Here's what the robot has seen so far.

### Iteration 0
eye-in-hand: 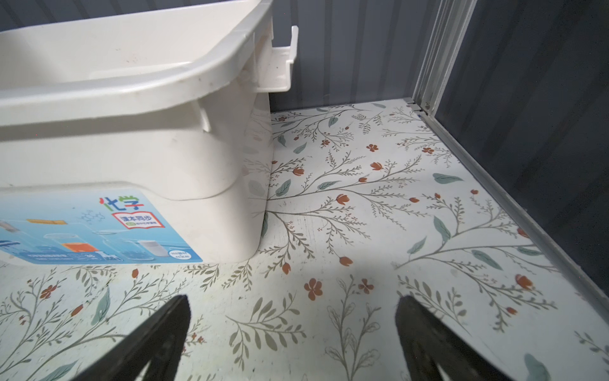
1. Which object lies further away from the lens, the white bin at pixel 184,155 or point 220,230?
point 220,230

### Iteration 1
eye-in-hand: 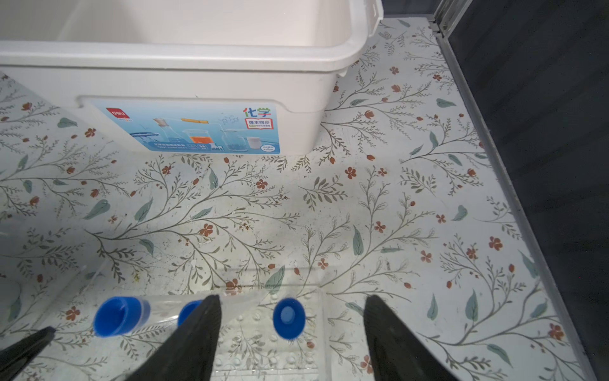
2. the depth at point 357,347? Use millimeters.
around 230 millimetres
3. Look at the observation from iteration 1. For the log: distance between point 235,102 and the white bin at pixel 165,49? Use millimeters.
around 66 millimetres

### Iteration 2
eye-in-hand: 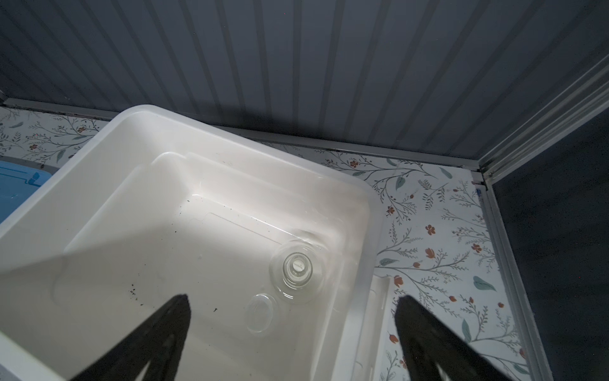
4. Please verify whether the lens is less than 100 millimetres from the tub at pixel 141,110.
no
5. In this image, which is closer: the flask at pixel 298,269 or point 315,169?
point 315,169
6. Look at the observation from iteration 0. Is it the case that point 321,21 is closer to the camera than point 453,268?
no
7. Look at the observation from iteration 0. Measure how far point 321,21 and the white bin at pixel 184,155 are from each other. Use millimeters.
around 369 millimetres
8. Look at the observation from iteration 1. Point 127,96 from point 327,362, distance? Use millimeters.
around 316 millimetres
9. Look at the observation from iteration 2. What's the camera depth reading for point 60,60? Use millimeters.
around 433 millimetres
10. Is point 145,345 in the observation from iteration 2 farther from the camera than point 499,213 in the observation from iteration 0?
no
